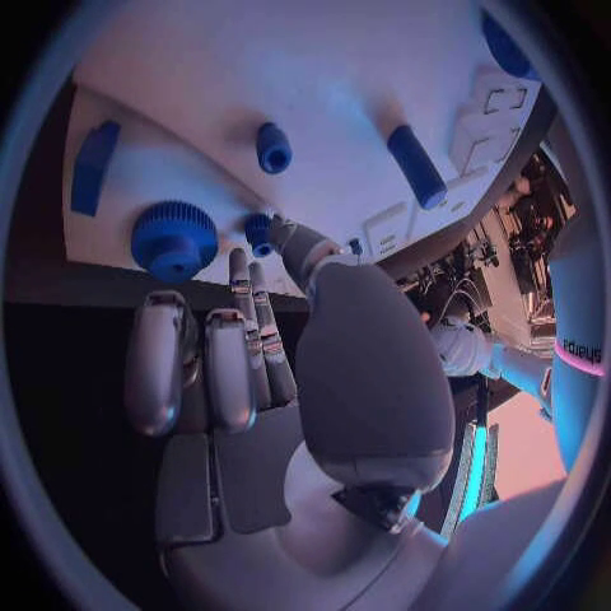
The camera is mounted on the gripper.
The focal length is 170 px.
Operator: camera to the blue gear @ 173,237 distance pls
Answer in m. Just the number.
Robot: 0.082
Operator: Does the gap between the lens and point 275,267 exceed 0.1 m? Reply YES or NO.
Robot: YES
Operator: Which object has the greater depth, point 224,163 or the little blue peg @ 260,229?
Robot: little blue peg @ 260,229
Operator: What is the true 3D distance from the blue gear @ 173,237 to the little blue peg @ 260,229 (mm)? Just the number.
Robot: 56
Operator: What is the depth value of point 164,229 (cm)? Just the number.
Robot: 7.6
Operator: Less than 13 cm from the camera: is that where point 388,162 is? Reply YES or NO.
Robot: YES
